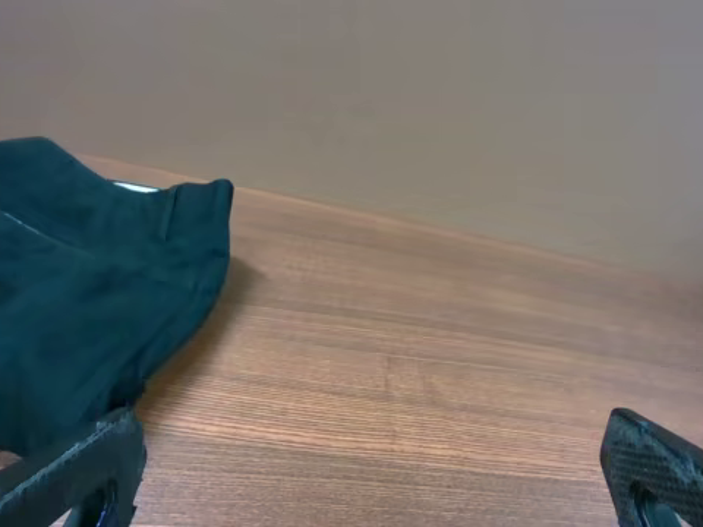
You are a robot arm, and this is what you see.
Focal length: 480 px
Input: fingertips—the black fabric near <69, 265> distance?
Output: 12.4 inches.
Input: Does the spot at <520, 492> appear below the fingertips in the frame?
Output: Yes.
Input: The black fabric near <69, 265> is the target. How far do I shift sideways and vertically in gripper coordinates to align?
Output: Left 8.4 inches; down 2.8 inches.
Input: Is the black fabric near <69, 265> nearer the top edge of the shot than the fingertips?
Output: Yes.
